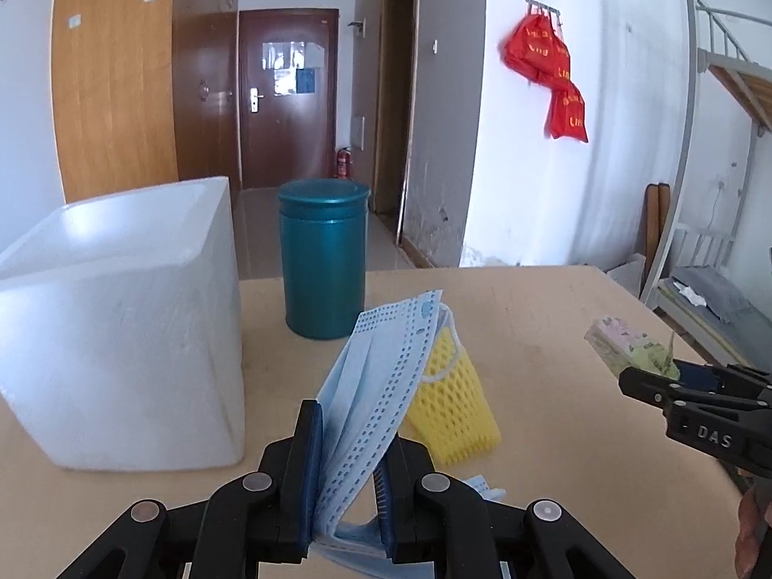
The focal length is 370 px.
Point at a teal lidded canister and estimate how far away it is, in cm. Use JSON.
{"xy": [324, 259], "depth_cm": 33.0}
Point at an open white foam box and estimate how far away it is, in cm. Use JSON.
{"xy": [115, 331], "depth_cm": 16.0}
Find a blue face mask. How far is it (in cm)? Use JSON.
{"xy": [381, 373], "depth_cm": 10.7}
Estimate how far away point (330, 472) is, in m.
0.087
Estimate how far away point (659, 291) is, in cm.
114.6
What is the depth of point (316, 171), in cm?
384.4
